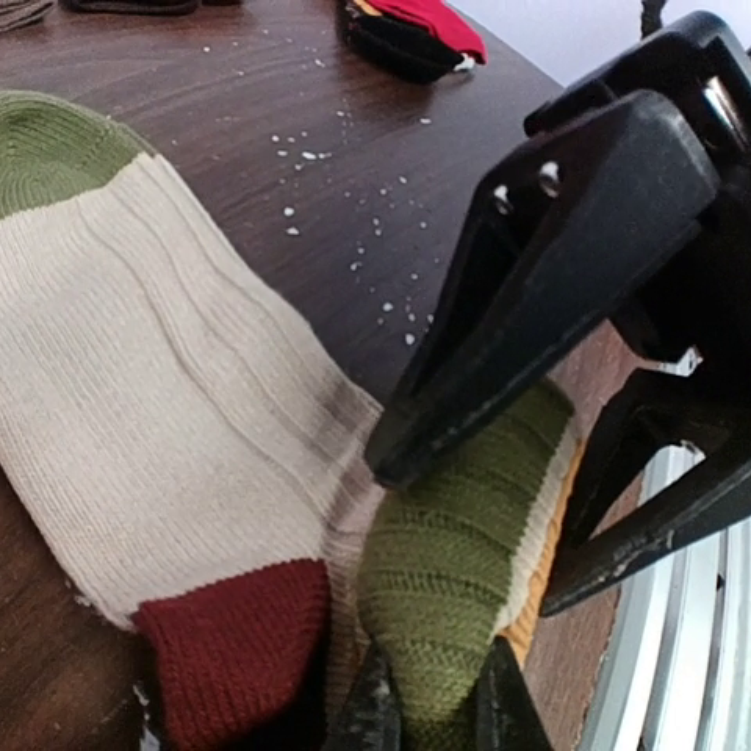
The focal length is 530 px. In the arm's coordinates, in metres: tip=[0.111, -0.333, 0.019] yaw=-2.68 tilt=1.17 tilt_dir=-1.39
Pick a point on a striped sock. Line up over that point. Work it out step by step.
Striped sock: pixel (174, 426)
Going straight down, the gripper lands at: (438, 659)
Gap right in the picture: about -0.058 m
Gap up in the picture: about 0.042 m
Picture right, in the arm's axes = (cos(yaw), sin(yaw)) = (cos(-2.68), sin(-2.68)) = (-0.895, -0.445)
Picture up, in the arm's axes = (-sin(yaw), cos(yaw)) = (0.445, -0.895)
Move = gap right * picture right + gap up * picture up = -0.058 * (-0.895, -0.445) + 0.042 * (0.445, -0.895) = (0.071, -0.012) m
New position = tip + move = (0.111, -0.333) + (0.071, -0.012) = (0.182, -0.345) m
Length of the move = sqrt(0.071^2 + (-0.012)^2) = 0.072 m
Already lined up (within 0.02 m)? 0.072 >= 0.02, so no
